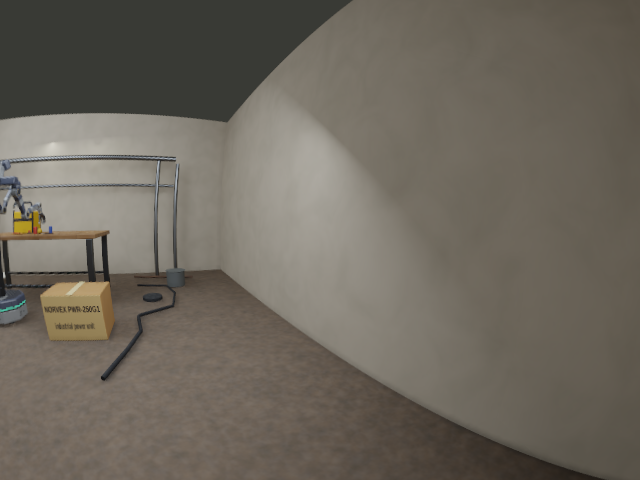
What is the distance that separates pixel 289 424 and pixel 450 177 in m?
1.429

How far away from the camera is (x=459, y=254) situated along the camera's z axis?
1.076 metres

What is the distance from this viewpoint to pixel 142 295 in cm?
278.5

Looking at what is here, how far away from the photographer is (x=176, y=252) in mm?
4164

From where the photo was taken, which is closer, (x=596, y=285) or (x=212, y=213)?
(x=596, y=285)

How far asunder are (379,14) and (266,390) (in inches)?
102.14

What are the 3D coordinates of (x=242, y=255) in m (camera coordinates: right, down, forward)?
(-1.102, 0.220, 3.615)

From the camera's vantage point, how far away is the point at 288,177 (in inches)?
95.19

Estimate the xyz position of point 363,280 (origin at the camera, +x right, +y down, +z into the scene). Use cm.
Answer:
(27.2, 25.3, 161.0)

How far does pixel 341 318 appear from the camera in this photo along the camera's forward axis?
1793mm

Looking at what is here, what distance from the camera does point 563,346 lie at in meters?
0.639

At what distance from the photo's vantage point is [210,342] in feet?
6.183

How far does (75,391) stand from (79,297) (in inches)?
32.75

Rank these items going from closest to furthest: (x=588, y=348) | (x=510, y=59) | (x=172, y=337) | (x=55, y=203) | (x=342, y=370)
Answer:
(x=588, y=348) → (x=510, y=59) → (x=342, y=370) → (x=172, y=337) → (x=55, y=203)

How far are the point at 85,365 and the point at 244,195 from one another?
9.393 ft

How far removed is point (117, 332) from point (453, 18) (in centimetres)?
329.7

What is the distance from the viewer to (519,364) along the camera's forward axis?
31.07 inches

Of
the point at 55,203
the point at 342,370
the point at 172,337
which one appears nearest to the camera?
the point at 342,370

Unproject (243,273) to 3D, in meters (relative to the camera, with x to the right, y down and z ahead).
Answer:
(-1.088, 0.476, 3.601)

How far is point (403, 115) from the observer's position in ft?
4.265

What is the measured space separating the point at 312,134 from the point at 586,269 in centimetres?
205.0

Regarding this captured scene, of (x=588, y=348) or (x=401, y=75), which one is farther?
(x=401, y=75)

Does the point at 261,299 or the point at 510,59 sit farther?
the point at 261,299
